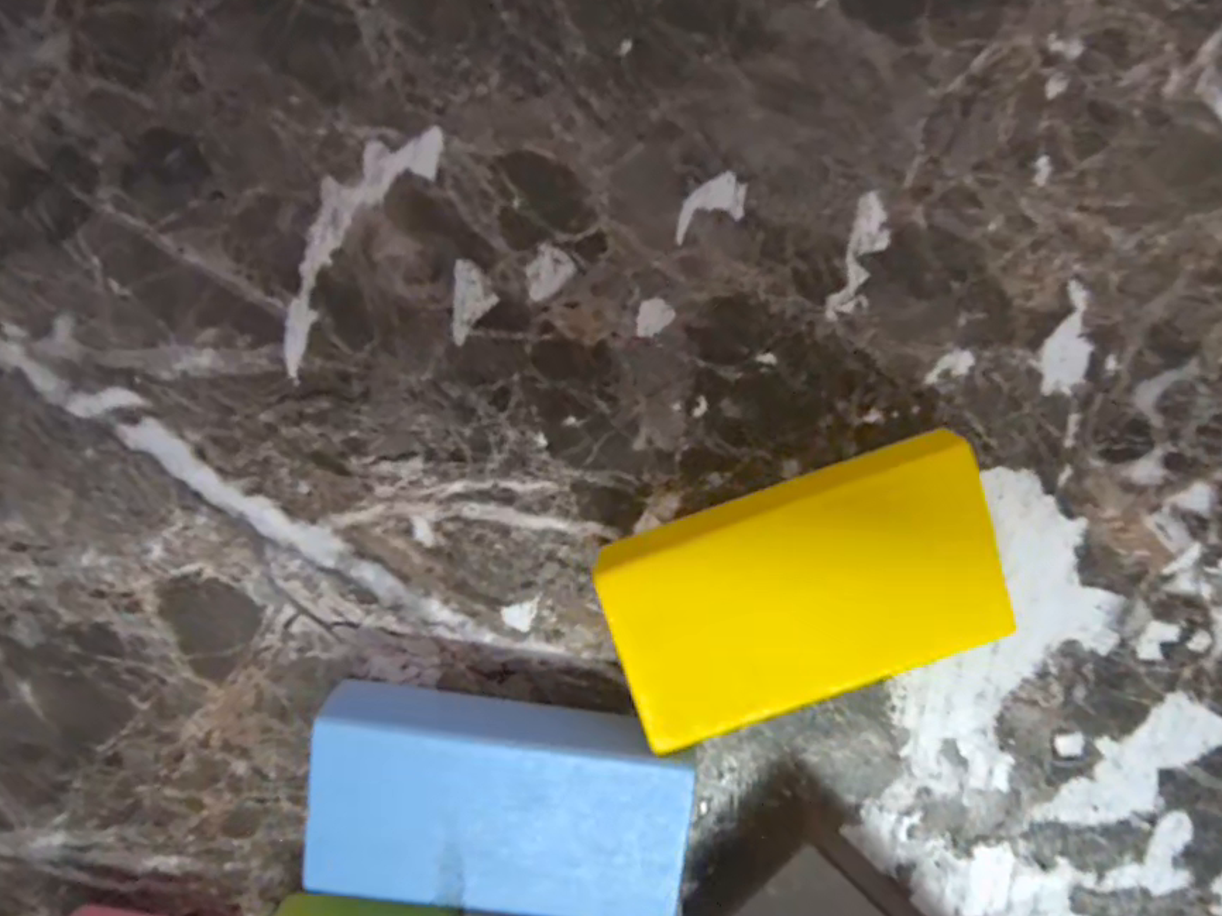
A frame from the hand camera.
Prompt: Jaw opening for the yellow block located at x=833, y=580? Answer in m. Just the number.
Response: 0.032

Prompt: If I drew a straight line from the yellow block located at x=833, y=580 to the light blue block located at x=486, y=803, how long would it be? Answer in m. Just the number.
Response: 0.064

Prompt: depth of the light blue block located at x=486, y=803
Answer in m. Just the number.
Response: 0.150

